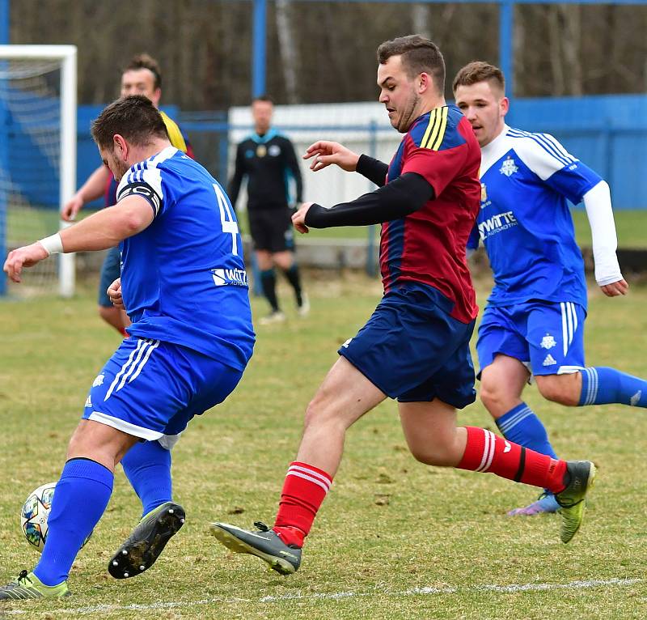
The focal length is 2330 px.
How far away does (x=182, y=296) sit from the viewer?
320 inches

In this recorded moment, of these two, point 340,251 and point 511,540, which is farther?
point 340,251

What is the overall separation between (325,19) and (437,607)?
219 ft

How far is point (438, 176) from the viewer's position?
8.13 m

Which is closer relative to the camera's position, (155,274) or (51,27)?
(155,274)

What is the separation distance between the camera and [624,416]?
15.4m

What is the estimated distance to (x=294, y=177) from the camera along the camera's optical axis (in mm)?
25922

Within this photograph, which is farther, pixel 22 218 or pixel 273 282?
pixel 22 218

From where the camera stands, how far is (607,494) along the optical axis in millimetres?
11141

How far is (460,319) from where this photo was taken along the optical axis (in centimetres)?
855

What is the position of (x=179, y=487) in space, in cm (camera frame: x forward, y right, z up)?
(1148, -71, -88)

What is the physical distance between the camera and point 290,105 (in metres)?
68.2

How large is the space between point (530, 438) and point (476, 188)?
2220 mm

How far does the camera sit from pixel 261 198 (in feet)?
85.0

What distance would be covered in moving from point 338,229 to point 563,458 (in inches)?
1336

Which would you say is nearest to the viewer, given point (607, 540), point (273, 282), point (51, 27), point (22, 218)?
point (607, 540)

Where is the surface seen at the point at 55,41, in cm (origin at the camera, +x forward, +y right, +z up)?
(6931, -798, 798)

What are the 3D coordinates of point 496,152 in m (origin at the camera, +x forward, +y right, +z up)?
(10.73, 0.80, 0.72)

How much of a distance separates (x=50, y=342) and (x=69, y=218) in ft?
23.6

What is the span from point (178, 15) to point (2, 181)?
41.6 metres

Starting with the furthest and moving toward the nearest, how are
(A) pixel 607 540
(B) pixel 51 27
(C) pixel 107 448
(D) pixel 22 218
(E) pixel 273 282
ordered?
(B) pixel 51 27, (D) pixel 22 218, (E) pixel 273 282, (A) pixel 607 540, (C) pixel 107 448

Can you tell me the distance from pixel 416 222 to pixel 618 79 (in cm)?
6367

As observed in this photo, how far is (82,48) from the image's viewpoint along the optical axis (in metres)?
72.1
